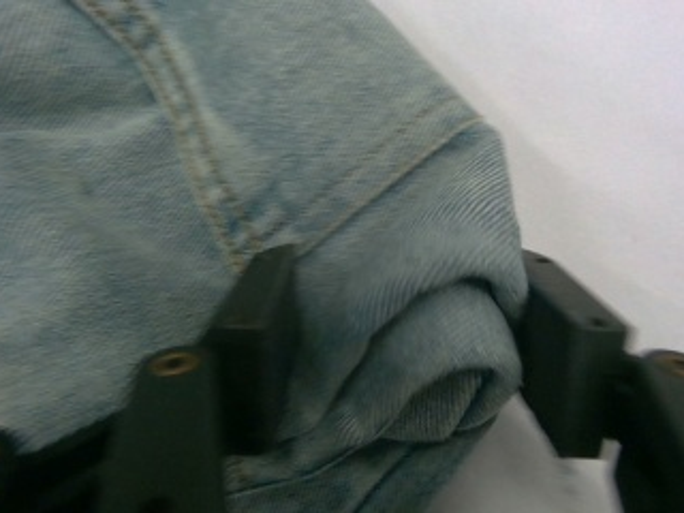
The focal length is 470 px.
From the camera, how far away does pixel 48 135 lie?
0.132 meters

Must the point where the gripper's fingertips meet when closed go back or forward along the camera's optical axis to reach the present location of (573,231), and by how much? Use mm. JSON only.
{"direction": "forward", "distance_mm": 26}

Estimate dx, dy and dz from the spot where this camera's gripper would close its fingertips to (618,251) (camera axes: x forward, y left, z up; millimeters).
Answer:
(23, -70, 10)

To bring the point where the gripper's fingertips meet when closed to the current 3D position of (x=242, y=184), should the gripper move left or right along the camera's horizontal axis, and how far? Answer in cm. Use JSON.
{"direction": "left", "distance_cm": 3.6}

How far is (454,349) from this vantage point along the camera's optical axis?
0.267ft

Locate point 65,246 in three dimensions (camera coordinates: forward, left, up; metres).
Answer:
(0.111, 0.066, 0.002)

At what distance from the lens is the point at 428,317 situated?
3.36 inches

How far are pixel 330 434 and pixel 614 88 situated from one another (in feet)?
0.463

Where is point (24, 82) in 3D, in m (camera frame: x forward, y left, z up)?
(0.135, 0.091, 0.050)

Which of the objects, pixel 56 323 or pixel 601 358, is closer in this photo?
pixel 601 358

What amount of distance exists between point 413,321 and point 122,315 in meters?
0.065

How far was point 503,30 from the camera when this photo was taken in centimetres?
15.7

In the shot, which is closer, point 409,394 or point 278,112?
point 409,394

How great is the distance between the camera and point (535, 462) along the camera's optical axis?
0.401 feet

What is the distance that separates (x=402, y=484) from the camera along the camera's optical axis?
0.091 m

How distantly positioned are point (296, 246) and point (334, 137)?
0.030 metres

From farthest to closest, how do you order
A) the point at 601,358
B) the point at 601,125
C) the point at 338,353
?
the point at 601,125 > the point at 338,353 > the point at 601,358

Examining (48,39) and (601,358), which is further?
(48,39)

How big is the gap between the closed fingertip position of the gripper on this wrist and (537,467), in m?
0.064

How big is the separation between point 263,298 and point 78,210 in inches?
2.69

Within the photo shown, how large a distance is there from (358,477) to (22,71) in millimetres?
142

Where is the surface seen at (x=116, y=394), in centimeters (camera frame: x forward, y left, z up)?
(9.7, 4.7, -2.9)

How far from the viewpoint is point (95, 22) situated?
0.474ft

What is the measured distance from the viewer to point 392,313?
8.7cm

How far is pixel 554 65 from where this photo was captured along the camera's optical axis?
152 millimetres

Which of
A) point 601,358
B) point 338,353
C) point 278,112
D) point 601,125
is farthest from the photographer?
point 601,125

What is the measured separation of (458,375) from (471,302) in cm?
1.4
